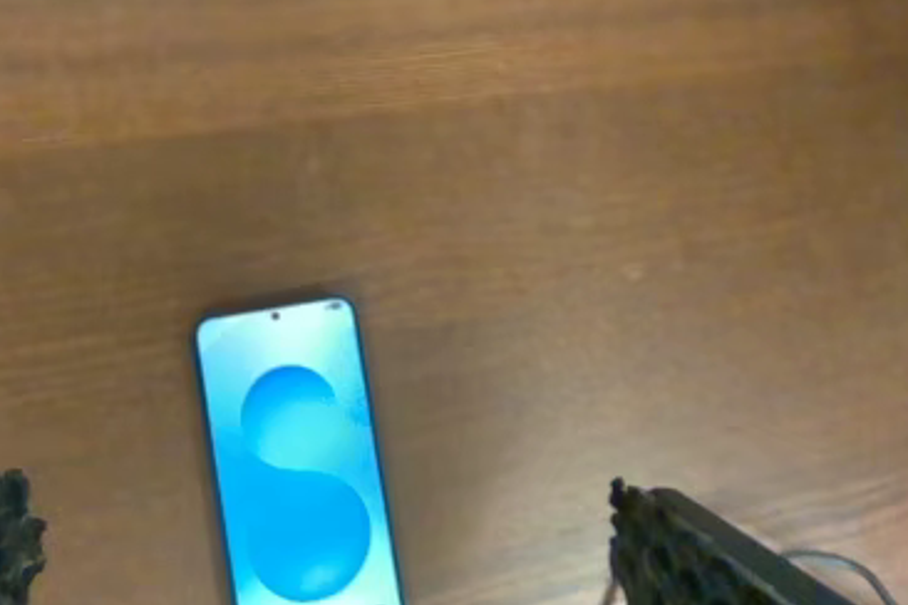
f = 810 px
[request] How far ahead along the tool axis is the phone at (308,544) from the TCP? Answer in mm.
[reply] About 188 mm.
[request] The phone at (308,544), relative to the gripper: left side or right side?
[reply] Left.
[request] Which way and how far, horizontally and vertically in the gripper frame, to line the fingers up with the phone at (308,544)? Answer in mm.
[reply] Left 14 mm, down 204 mm.
